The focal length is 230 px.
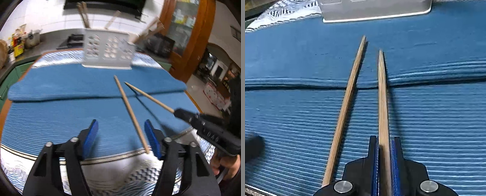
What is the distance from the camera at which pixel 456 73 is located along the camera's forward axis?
21.7 centimetres

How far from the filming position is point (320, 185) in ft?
0.615

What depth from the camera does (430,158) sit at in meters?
0.177

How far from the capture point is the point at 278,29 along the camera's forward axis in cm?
43.8

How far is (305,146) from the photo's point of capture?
8.73 inches

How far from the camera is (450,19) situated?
11.50 inches

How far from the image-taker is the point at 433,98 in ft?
0.712

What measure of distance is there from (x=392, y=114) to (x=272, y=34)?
1.100 ft

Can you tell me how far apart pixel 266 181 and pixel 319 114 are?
0.095 m

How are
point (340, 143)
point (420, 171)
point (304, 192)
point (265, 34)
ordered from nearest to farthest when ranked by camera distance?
point (420, 171) < point (304, 192) < point (340, 143) < point (265, 34)

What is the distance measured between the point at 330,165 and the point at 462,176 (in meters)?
0.111

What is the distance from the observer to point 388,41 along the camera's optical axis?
0.960 feet

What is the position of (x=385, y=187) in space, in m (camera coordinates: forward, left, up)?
(0.104, -0.009, -0.044)

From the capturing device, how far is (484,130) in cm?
17.7

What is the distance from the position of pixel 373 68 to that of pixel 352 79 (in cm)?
2.9

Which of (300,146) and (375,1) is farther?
(375,1)

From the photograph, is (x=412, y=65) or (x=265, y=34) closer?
(x=412, y=65)

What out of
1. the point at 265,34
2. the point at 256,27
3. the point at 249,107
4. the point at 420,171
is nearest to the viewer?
the point at 420,171

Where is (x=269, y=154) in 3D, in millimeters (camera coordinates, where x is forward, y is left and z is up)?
(229, 107, -62)

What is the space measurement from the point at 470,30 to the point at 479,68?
8.2 cm

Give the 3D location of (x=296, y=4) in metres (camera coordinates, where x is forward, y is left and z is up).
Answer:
(0.517, 0.179, 0.233)

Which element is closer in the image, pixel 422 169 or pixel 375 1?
pixel 422 169

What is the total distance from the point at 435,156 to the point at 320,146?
0.361 ft
